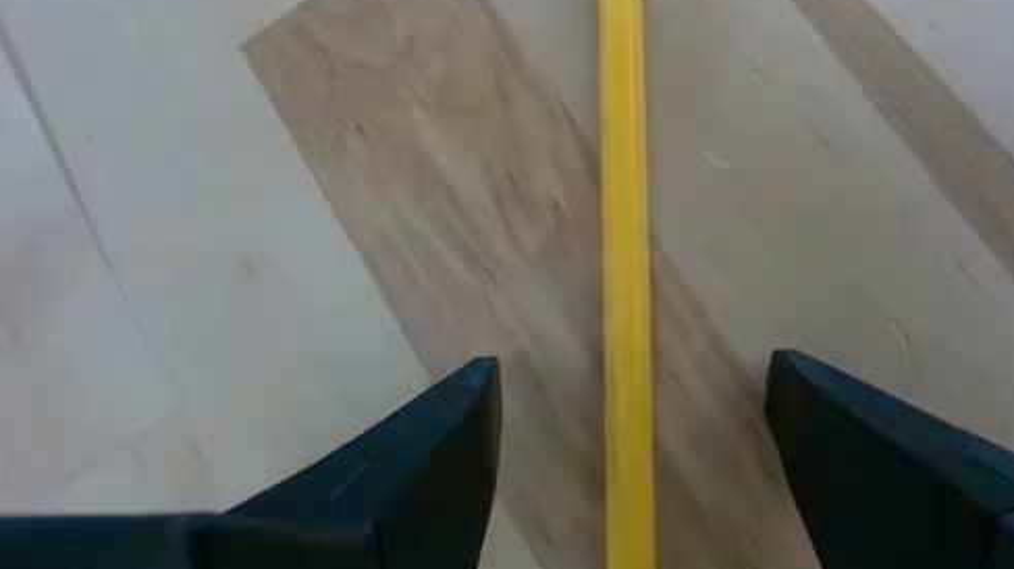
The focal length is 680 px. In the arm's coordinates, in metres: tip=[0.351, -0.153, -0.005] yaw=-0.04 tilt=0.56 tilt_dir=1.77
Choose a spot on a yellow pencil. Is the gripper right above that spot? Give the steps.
Yellow pencil: pixel (630, 439)
Spot straight below the gripper: (631, 384)
Offset right in the image ≈ 0.000 m
Offset up in the image ≈ -0.009 m
Image right, in the arm's axes = (cos(yaw), sin(yaw)) = (cos(-0.04), sin(-0.04)) = (0.999, -0.040)
Image up, in the arm's axes = (-sin(yaw), cos(yaw)) = (0.040, 0.999)
Move = offset right · image right + offset up · image up = 0.000 · (0.999, -0.040) + (-0.009) · (0.040, 0.999) = (0.000, -0.009) m
Goal = tip + move = (0.351, -0.153) + (0.000, -0.009) = (0.351, -0.162) m
Length of the move = √(0.000² + (-0.009)²) = 0.009 m
Lined up (within 0.02 m)? 0.009 < 0.02, so yes
